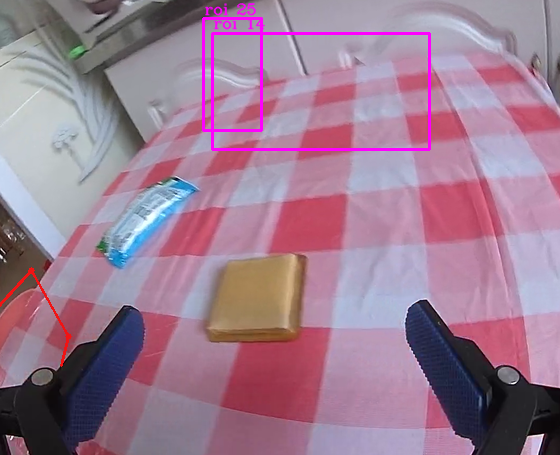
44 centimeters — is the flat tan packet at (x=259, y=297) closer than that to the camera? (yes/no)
yes

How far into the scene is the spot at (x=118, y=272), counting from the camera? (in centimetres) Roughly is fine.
28

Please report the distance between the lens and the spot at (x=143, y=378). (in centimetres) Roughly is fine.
19

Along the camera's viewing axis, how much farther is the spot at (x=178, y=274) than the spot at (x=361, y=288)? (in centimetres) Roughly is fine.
7

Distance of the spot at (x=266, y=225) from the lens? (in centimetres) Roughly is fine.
26

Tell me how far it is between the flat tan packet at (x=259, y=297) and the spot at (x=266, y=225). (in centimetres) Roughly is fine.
8

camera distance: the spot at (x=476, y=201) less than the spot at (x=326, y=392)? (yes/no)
no

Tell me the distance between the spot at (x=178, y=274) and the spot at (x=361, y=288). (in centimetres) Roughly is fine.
15

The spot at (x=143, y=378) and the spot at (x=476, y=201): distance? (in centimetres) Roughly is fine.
26

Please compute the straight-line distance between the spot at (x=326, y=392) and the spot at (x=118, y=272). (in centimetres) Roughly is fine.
23

